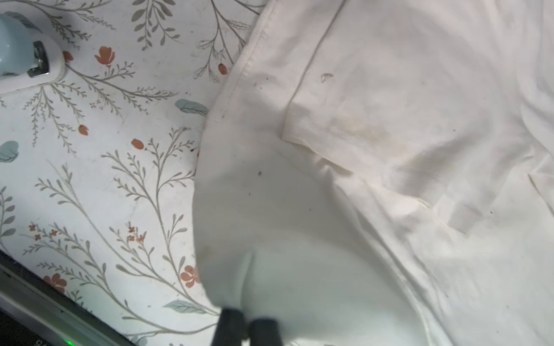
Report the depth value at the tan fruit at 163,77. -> not in the image
Check whether the camera can see a white shirt. -> yep
what is distance of the point at 412,187 to the camera -> roughly 230 mm
